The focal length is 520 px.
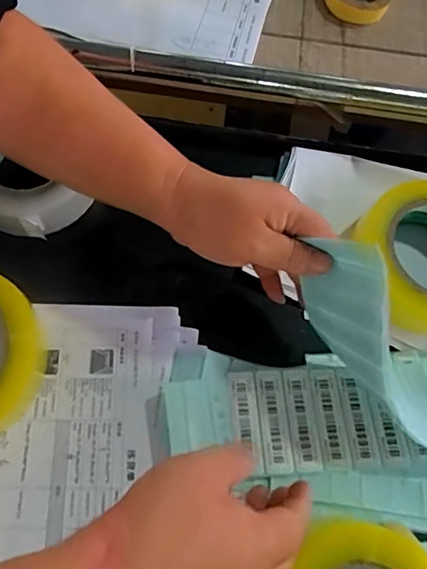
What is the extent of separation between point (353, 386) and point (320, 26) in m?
0.366

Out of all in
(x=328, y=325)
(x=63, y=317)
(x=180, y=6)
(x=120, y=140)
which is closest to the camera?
(x=120, y=140)

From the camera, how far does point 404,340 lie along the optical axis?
0.494m

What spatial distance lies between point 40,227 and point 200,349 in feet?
0.587

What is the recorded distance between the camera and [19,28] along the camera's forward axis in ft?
1.093

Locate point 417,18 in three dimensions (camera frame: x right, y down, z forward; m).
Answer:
(0.229, -0.297, 0.554)

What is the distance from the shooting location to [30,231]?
46.8cm

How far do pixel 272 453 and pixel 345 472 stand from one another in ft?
0.184

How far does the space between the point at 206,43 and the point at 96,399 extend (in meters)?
0.351

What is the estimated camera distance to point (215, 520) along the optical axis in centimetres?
32.6

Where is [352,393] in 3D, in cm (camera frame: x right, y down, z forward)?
(11.2, 8.3, 47.3)

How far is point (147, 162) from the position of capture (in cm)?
35.4

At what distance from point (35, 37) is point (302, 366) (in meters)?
0.341

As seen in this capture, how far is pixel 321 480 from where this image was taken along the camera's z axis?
0.449m

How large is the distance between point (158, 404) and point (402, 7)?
0.493 meters

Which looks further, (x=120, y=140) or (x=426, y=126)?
(x=426, y=126)

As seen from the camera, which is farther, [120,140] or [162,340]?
[162,340]

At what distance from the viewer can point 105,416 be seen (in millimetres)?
444

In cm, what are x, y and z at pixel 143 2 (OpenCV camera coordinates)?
(-7.4, -30.4, 51.0)

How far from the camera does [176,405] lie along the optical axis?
0.436 m

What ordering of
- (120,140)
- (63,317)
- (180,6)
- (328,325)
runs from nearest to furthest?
(120,140) < (328,325) < (63,317) < (180,6)

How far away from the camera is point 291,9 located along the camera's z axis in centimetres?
53.9

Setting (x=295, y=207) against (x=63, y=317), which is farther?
(x=63, y=317)
